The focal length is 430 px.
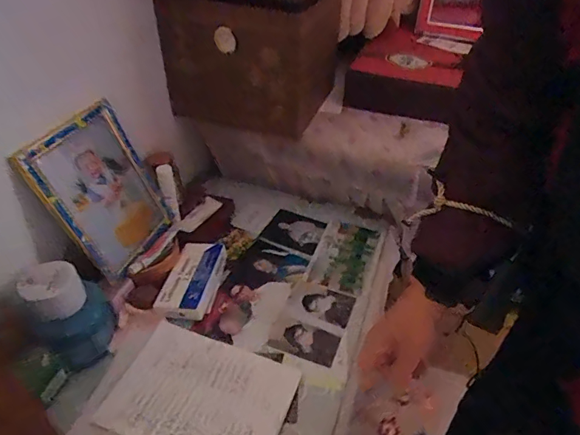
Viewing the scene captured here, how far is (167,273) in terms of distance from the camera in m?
0.603

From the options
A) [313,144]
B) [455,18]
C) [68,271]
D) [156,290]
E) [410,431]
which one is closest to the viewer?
[410,431]

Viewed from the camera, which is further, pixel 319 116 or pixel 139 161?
pixel 319 116

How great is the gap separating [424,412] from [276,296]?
254mm

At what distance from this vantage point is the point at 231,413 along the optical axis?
18.85 inches

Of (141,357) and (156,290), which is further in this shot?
(156,290)

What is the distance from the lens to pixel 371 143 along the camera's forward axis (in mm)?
683

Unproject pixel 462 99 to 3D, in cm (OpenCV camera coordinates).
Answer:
(14.7, -10.0, 36.0)

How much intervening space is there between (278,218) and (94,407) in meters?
0.384

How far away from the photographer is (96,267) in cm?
53.9

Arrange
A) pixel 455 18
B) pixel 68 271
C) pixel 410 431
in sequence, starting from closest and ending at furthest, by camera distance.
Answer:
pixel 410 431
pixel 68 271
pixel 455 18

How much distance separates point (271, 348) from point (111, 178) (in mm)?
300

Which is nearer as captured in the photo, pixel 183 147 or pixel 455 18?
pixel 183 147

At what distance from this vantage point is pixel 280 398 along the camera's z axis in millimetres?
492

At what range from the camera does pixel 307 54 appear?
662 mm

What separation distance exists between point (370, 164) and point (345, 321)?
24.2 cm

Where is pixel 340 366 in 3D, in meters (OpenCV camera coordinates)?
(0.062, 0.182, 0.525)

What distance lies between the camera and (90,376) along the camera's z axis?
51.8 cm

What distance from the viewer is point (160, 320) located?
555 millimetres

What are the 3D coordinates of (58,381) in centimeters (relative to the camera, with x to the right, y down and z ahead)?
(-25.7, 18.2, 49.6)

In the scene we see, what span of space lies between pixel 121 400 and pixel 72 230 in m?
0.200

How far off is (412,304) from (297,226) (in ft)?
1.127

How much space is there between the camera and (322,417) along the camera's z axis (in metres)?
0.481
